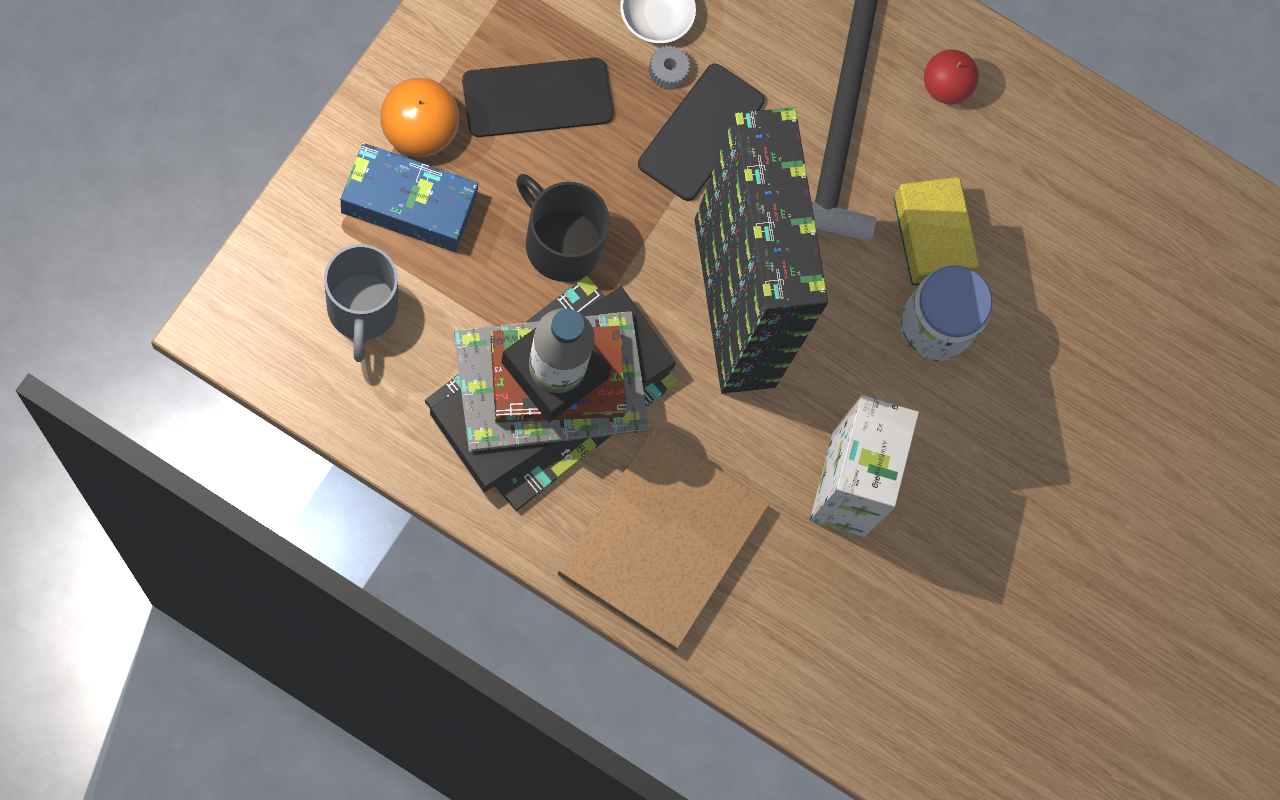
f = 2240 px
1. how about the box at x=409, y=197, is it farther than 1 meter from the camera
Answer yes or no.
Yes.
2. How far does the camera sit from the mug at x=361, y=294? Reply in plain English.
2.34 meters from the camera.
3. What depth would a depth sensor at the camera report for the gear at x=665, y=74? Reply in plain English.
The camera is 2.43 meters from the gear at x=665, y=74.
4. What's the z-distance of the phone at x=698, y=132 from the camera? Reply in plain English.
Depth: 2.42 meters.
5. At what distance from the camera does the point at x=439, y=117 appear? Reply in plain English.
About 2.33 meters.
